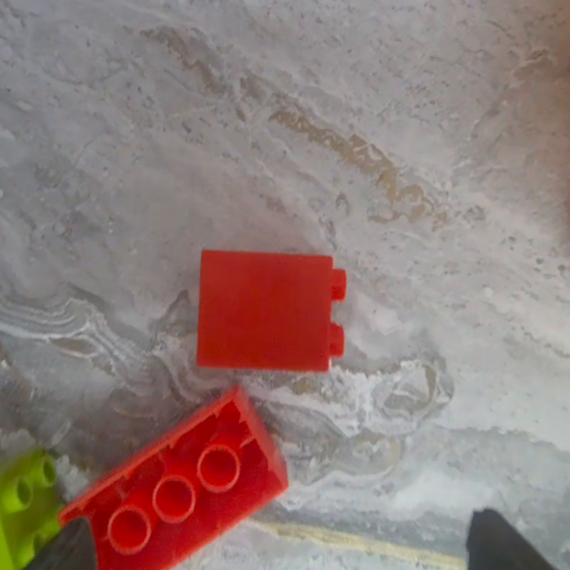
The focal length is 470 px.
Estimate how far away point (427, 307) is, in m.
0.17
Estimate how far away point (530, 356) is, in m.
0.17
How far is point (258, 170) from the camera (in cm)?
16.8
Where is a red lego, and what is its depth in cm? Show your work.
Pixel: (264, 325)
Opposite edges: (199, 308), (330, 314)
Span in pixels = sqrt((330 - 199)**2 + (314 - 308)**2) = 131 px
Physical span ~ 3.8 cm
Distance from the camera = focal length * physical span / span in pixels = 470 * 3.8 / 131 = 13.6 cm
